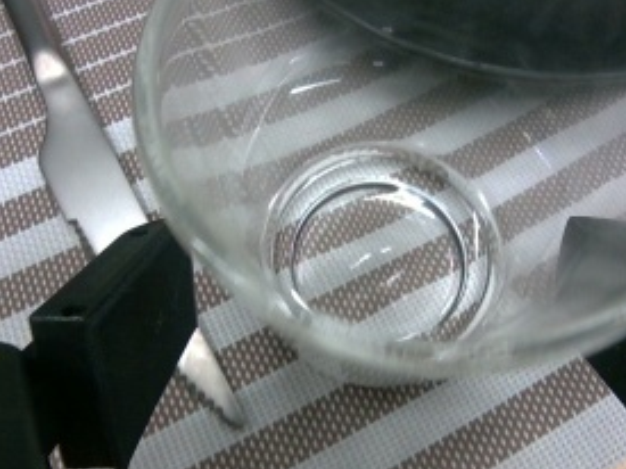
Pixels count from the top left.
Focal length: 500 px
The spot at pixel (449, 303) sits 13.3 cm from the camera.
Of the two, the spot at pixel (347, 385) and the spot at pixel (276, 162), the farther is the spot at pixel (276, 162).
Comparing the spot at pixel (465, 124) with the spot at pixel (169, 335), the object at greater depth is the spot at pixel (465, 124).
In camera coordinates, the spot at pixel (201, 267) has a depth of 14.0 cm.
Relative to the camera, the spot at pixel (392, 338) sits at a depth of 13.1 cm.
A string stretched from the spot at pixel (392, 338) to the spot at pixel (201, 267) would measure 5.6 cm.
